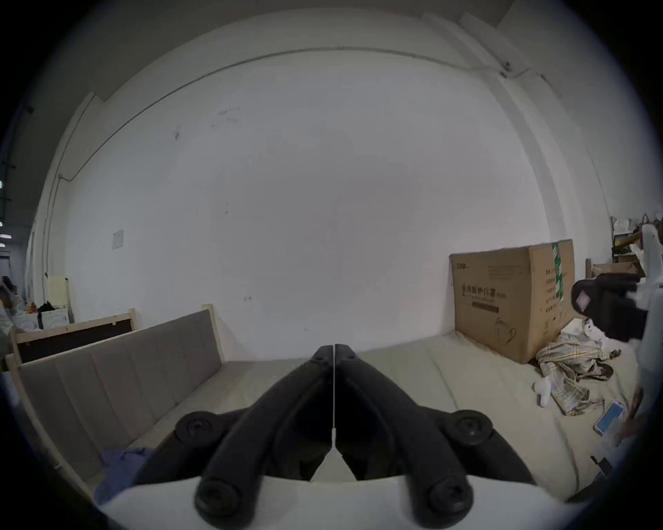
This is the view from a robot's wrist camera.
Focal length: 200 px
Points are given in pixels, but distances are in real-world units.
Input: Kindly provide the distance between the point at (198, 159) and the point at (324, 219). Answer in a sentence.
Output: It comes to 1.068 meters.
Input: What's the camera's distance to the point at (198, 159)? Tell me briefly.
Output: Roughly 1.087 meters.
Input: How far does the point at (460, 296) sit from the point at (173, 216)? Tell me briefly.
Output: Just about 1.986 meters.
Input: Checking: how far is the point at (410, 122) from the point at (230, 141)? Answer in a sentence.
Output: I'd say 1.294 meters.
